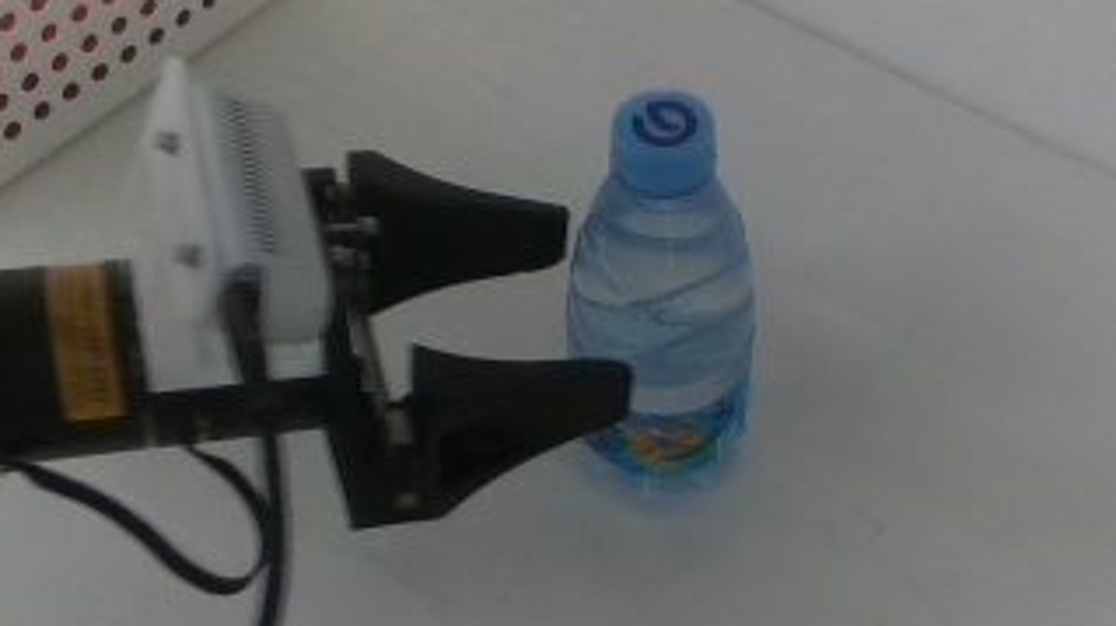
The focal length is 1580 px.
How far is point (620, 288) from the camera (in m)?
0.495
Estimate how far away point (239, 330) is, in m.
0.399
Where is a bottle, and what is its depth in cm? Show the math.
Pixel: (666, 313)
Endpoints: (568, 290), (753, 290)
Size in pixels = 753 - 568 = 185 px
Physical size ≈ 5.9 cm
Depth = focal length × physical size / size in pixels = 1580 × 5.9 / 185 = 50.4 cm
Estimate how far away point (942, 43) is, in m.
0.690
